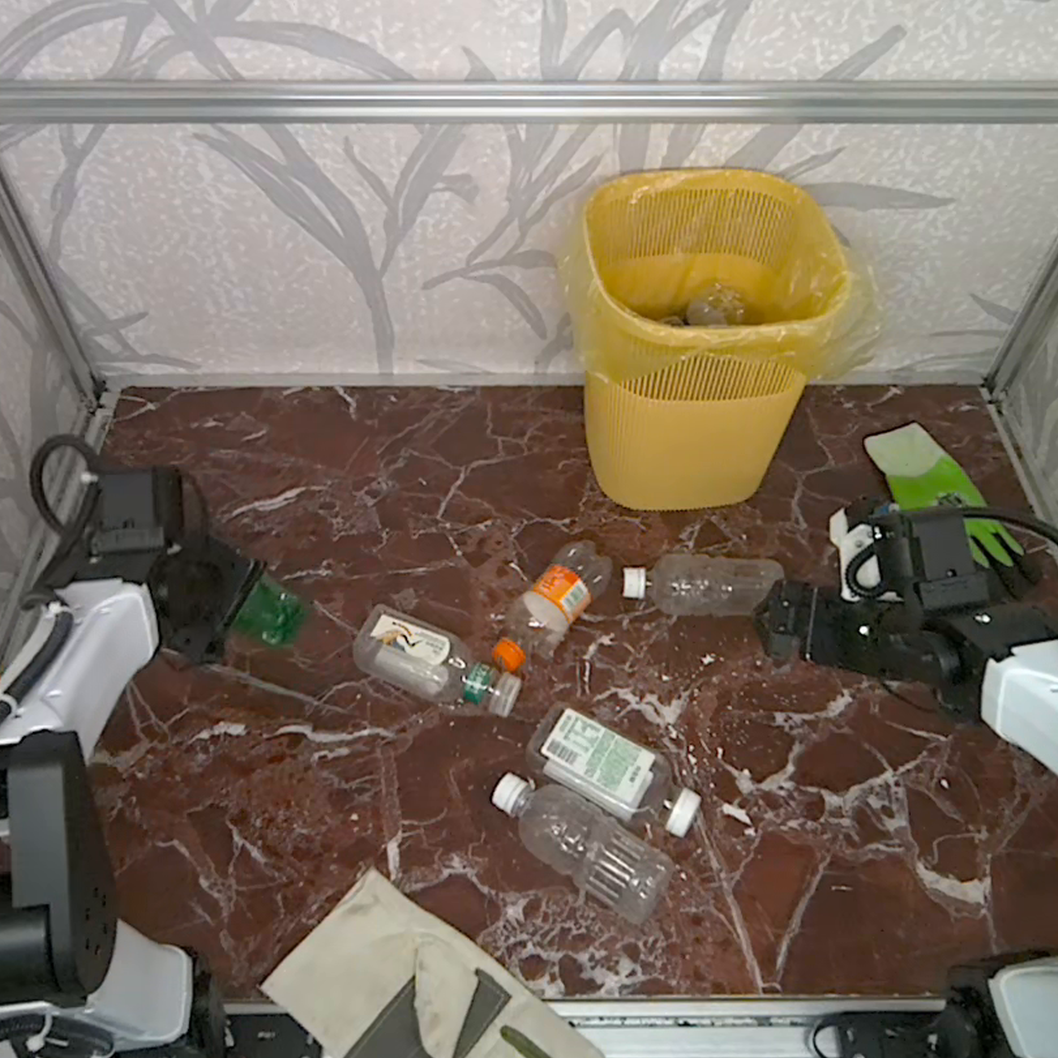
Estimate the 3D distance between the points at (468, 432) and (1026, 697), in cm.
74.1
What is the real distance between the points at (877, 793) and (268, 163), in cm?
89.2
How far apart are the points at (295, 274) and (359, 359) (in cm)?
14.7
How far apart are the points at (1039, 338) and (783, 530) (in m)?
0.430
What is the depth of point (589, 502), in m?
1.125
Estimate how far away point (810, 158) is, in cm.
105.3
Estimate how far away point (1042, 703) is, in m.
0.567
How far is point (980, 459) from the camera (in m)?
1.163
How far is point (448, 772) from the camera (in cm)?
91.3
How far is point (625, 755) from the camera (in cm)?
88.1
